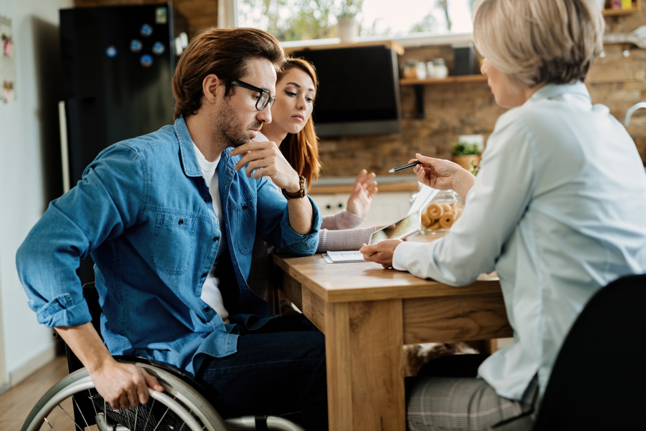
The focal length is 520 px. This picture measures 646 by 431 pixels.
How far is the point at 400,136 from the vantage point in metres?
4.16

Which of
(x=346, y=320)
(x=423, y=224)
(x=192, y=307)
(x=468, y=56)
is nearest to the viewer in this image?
(x=346, y=320)

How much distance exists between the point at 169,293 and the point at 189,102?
20.6 inches

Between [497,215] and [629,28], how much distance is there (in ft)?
12.3

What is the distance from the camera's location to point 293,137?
225 cm

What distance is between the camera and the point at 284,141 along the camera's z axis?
2275 millimetres

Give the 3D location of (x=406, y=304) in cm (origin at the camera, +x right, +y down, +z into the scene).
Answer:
(17, 18, 105)

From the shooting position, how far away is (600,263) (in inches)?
34.5

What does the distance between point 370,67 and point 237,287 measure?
2826 mm

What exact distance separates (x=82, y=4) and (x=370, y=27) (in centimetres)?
221

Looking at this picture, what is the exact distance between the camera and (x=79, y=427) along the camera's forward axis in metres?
1.16

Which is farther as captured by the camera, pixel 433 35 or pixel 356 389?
pixel 433 35

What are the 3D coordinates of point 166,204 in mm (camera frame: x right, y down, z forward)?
(-372, -25, 1229)

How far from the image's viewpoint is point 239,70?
4.54 feet

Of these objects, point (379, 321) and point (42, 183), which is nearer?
point (379, 321)

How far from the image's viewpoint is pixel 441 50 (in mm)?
4066

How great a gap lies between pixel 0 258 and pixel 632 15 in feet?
14.4

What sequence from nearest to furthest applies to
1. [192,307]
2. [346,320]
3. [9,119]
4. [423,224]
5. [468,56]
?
[346,320]
[192,307]
[423,224]
[9,119]
[468,56]

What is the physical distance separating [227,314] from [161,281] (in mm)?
231

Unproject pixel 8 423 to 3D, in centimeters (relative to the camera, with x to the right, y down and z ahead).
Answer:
(-133, 88, 220)

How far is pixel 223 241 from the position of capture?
1439 millimetres

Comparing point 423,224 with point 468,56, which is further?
point 468,56

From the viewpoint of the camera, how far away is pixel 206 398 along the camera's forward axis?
1089mm
